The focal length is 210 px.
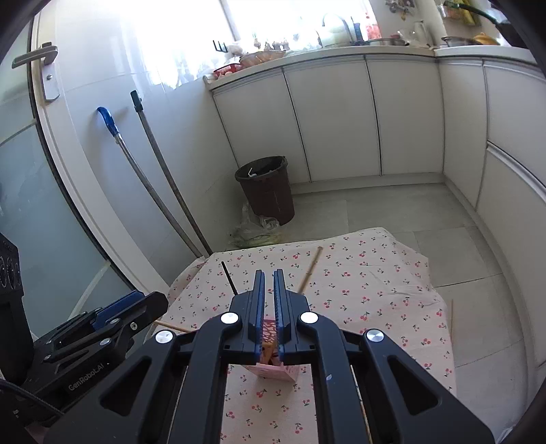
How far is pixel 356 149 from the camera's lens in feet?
3.18

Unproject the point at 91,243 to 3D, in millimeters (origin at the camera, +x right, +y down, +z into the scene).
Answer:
(-385, 37, 334)

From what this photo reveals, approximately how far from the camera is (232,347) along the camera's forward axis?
0.06m

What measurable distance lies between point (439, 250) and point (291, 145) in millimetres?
866

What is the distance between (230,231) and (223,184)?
0.24m

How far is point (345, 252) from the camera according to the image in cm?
44.7

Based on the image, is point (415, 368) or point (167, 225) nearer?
point (415, 368)

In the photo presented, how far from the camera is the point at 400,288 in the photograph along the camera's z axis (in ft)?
1.07

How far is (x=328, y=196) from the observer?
1158 mm

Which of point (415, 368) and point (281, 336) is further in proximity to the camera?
point (281, 336)

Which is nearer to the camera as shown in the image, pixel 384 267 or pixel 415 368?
pixel 415 368

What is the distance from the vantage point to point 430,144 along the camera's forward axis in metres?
0.81

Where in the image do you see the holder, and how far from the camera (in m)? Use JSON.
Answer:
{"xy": [273, 370], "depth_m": 0.211}

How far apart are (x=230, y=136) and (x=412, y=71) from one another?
3.390 ft

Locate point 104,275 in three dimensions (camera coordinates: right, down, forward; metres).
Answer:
(-0.364, 0.108, 0.350)

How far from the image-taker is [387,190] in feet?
3.42

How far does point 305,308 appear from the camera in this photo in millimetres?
85

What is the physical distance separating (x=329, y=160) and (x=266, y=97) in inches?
18.39
